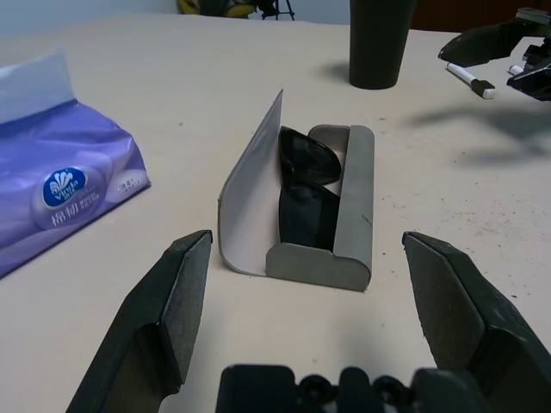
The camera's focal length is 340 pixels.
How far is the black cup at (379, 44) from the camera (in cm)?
38.3
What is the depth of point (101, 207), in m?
0.237
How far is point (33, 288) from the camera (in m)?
0.195
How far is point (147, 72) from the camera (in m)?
0.509
